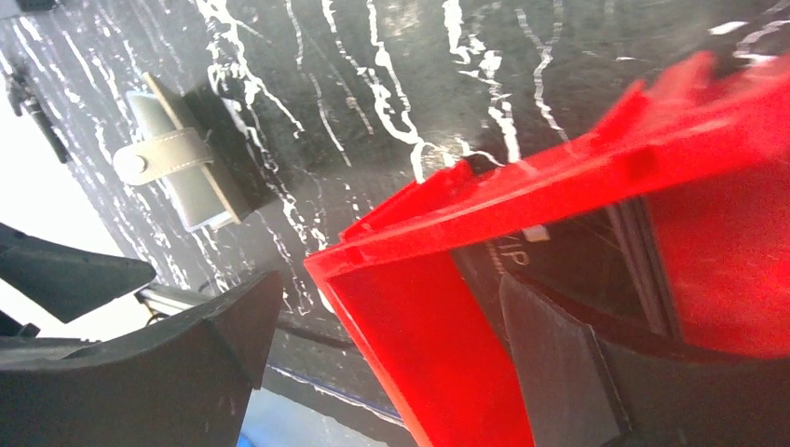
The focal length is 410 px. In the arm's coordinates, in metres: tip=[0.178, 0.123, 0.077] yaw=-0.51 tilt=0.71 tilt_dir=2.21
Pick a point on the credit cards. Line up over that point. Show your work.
Credit cards: pixel (559, 255)
Spot straight below the gripper: (477, 204)
Gap right in the picture ≈ 0.045 m
Gap up in the picture ≈ 0.001 m
Picture right, in the arm's axes = (cos(yaw), sin(yaw)) = (cos(-0.51), sin(-0.51)) = (0.873, -0.488)
Picture up, in the arm's axes = (-sin(yaw), cos(yaw)) = (0.488, 0.873)
Move = gap right · picture right + gap up · picture up = 0.045 · (0.873, -0.488) + 0.001 · (0.488, 0.873) = (0.040, -0.021) m
Goal = tip + move = (0.178, 0.123) + (0.040, -0.021) = (0.218, 0.102) m
Length of the move = √(0.040² + (-0.021)²) = 0.045 m
Lined up to begin with (within 0.02 m)? 0.045 ≥ 0.02, so no
